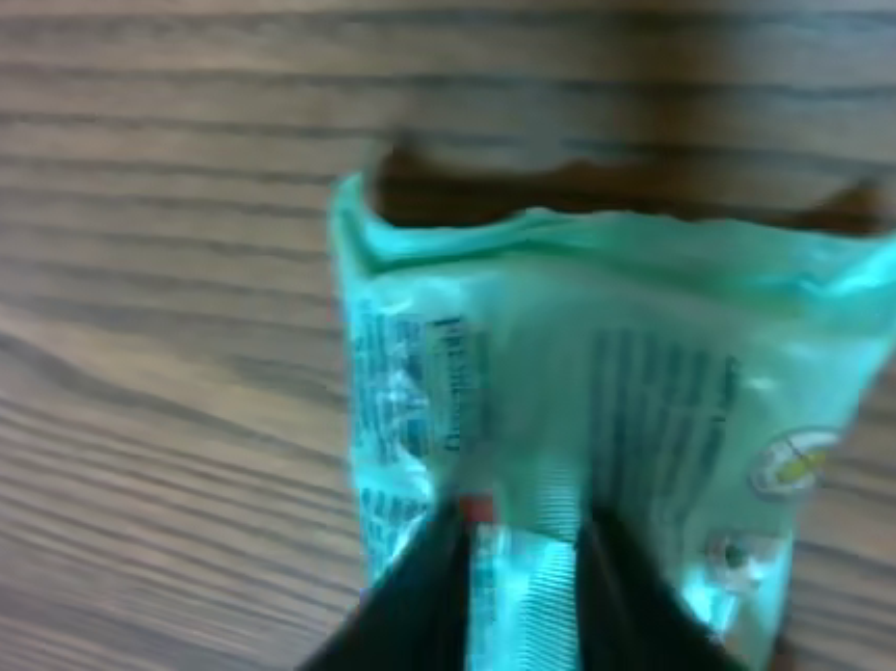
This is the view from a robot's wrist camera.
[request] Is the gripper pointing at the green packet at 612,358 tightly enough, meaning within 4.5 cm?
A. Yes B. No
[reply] A
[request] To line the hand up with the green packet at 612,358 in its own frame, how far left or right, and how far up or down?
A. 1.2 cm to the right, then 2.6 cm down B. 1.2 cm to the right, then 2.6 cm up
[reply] B
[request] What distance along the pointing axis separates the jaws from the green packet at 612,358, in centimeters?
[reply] 0.6 cm.
